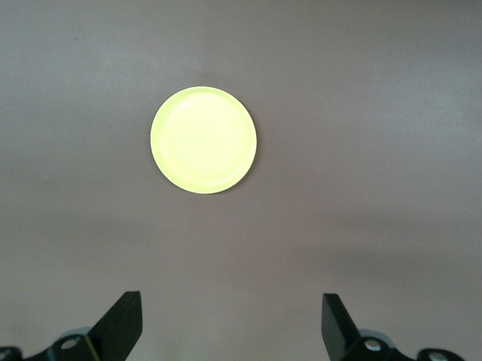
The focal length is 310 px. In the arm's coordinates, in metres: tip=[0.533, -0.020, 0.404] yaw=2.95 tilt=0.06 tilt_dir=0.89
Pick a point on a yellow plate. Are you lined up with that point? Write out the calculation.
Yellow plate: at (203, 138)
Where the gripper would land: (254, 184)
Offset right in the picture ≈ -0.089 m
Offset up in the picture ≈ 0.084 m
Picture right, in the arm's axes = (cos(yaw), sin(yaw)) = (cos(2.95), sin(2.95)) = (-0.982, 0.190)
Picture up, in the arm's axes = (-sin(yaw), cos(yaw)) = (-0.190, -0.982)
Move = offset right * picture right + offset up * picture up = -0.089 * (-0.982, 0.190) + 0.084 * (-0.190, -0.982) = (0.071, -0.099) m
Target = tip + move = (0.533, -0.020) + (0.071, -0.099) = (0.604, -0.119) m
Length of the move = sqrt(0.071^2 + (-0.099)^2) = 0.122 m
Lined up (within 0.02 m)? 0.122 >= 0.02, so no
